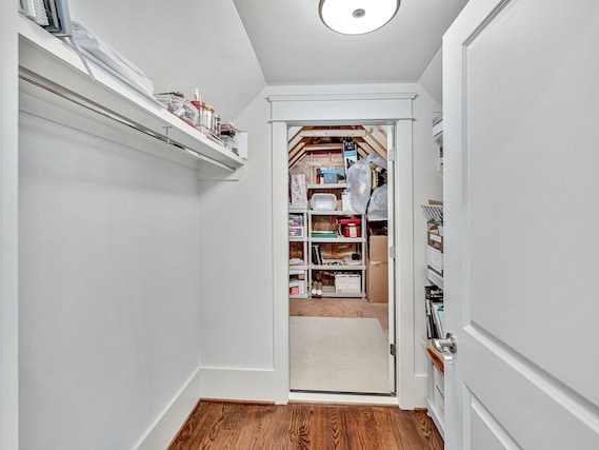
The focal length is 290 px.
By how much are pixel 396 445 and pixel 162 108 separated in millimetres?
1959

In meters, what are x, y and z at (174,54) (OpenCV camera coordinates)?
(-0.49, -0.67, 1.17)

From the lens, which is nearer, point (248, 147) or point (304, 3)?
point (304, 3)

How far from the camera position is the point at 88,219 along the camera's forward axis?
1058mm

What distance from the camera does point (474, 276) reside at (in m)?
0.79

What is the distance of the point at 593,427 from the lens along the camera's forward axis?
46 centimetres

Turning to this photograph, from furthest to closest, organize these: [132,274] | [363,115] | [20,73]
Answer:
[363,115] → [132,274] → [20,73]

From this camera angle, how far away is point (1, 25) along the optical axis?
46cm

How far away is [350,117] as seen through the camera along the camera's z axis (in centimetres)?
192

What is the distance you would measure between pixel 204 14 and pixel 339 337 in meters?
2.75

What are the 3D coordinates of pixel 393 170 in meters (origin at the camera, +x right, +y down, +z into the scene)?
(0.66, -0.38, 2.03)

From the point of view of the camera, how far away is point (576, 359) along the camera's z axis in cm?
49

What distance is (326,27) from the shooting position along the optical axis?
4.50 feet

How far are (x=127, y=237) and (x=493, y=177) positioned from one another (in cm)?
133

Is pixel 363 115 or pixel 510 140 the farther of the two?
pixel 363 115

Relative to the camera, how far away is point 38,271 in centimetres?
88

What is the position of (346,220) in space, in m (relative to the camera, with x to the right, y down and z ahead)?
(0.71, -0.06, 4.33)

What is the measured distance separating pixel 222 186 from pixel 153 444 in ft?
4.77

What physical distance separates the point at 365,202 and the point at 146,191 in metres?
3.12

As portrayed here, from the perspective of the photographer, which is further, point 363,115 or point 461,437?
point 363,115

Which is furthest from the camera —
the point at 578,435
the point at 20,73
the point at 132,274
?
the point at 132,274

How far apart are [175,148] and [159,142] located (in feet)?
0.22

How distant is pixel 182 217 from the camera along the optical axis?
5.85ft
